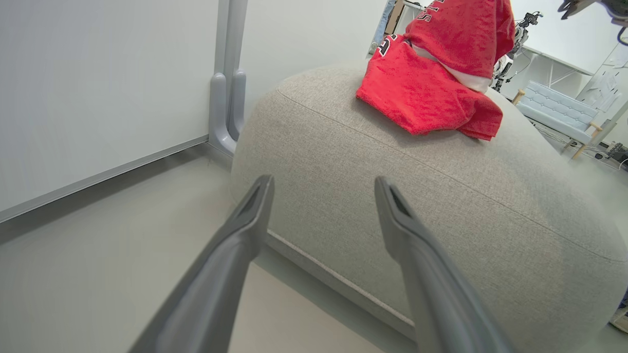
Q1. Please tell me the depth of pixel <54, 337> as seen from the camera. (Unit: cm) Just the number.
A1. 31.1

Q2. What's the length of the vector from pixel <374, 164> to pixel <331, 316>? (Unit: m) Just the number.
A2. 0.304

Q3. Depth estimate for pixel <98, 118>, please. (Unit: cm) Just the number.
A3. 39.5

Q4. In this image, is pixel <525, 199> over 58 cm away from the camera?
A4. Nope

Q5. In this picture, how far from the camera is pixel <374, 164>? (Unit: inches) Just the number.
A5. 11.8

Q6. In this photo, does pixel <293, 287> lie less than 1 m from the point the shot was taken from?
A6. Yep

